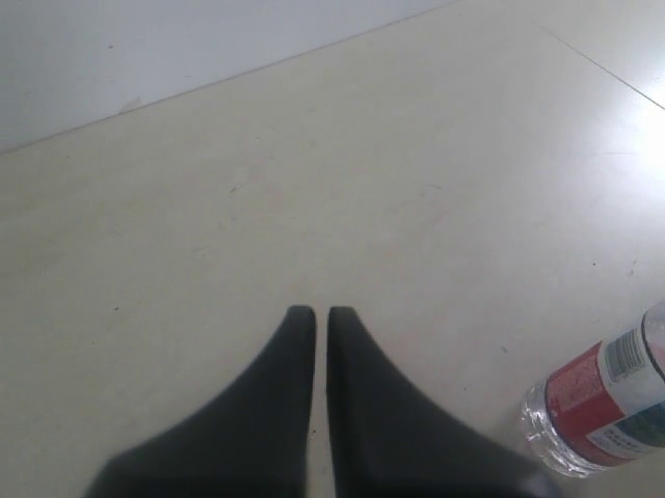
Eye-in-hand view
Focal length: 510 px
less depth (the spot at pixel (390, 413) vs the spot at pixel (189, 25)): the spot at pixel (390, 413)
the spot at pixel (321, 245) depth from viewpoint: 40.7 cm
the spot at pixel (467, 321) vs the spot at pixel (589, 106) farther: the spot at pixel (589, 106)
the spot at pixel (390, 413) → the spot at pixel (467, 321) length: 33.9 cm
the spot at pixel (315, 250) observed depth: 40.2 cm
